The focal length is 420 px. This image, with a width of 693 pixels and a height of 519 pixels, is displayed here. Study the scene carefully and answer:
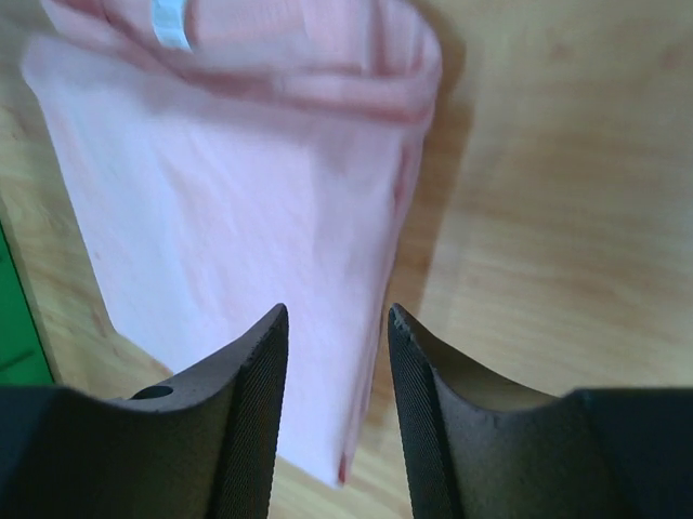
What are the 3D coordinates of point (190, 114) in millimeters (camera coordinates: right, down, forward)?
(-65, -62, 180)

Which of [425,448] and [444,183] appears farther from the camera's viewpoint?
[444,183]

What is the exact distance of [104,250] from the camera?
271 mm

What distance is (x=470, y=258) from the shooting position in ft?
0.586

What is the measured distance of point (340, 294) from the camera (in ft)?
0.580

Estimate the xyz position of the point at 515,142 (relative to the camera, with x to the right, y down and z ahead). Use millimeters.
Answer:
(63, -42, 152)

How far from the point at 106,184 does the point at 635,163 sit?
0.814 ft

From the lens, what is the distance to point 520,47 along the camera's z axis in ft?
0.459

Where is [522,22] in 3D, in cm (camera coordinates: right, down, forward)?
(6.0, -7.8, 13.7)

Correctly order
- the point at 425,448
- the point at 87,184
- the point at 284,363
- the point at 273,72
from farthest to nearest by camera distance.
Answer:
the point at 87,184
the point at 273,72
the point at 284,363
the point at 425,448

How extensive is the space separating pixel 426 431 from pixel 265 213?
0.393 ft

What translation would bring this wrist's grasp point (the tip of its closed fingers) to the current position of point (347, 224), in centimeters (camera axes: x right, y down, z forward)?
(0.3, -3.3, 1.2)

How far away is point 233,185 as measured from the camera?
0.597ft

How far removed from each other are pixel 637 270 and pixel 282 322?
0.414 feet

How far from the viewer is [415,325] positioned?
121 mm

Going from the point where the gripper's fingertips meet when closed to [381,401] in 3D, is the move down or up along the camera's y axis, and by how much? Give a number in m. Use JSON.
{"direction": "down", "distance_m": 0.062}

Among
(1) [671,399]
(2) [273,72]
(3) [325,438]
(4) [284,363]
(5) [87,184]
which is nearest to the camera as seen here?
(1) [671,399]

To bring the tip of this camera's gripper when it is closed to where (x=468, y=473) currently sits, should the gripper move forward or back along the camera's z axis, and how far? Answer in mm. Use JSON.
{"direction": "back", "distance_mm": 88}

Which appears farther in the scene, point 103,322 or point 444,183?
point 103,322

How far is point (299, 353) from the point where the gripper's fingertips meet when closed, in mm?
64

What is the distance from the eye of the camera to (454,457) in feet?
0.210

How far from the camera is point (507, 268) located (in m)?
0.172

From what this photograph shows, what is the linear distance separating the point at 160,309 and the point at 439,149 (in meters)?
0.196

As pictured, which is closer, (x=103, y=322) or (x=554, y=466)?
(x=554, y=466)

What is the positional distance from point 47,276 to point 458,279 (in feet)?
1.342

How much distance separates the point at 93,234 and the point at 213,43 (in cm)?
15.0

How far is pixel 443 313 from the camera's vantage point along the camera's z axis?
19.5 centimetres
